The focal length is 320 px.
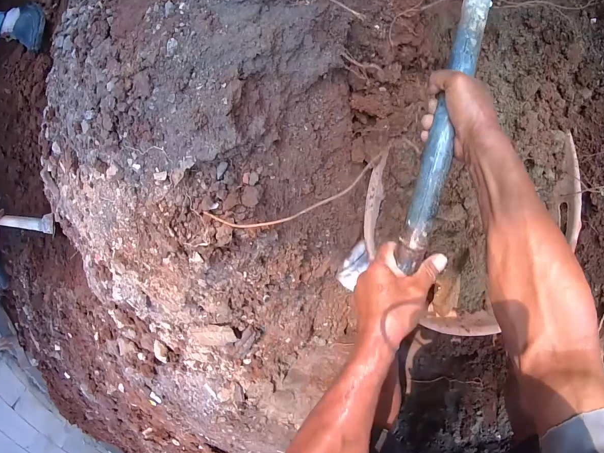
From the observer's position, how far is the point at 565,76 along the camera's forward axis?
1.167ft

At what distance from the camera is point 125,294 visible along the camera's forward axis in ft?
1.777

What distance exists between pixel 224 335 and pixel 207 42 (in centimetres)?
47.6

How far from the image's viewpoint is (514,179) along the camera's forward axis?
229 millimetres

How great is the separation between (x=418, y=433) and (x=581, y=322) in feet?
1.641

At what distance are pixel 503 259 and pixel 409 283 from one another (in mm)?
109

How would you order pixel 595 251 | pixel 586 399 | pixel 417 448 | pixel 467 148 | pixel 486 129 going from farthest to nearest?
pixel 417 448, pixel 595 251, pixel 467 148, pixel 486 129, pixel 586 399

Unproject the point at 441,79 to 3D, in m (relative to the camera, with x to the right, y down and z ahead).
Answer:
(0.138, -0.159, 0.282)

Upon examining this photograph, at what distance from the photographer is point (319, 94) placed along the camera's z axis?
423mm

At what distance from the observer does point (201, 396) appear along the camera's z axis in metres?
0.604

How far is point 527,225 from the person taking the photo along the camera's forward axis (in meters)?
0.212

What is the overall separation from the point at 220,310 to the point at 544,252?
49.8 cm

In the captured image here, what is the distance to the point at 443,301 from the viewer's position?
1.712ft

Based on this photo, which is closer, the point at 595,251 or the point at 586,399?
the point at 586,399

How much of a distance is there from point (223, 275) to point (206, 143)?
0.762 ft

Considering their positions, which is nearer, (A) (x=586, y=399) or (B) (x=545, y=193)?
(A) (x=586, y=399)

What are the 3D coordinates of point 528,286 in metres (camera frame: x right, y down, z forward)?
(0.179, 0.049, 0.203)

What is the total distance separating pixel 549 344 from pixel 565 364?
0.023m

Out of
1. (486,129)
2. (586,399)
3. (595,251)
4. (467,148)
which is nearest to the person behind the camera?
(586,399)

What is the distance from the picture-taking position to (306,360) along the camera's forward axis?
67.5cm

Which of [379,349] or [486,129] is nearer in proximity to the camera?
[486,129]

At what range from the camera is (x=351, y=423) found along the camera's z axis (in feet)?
0.878

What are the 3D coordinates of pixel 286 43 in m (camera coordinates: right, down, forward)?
(-0.030, -0.218, 0.333)
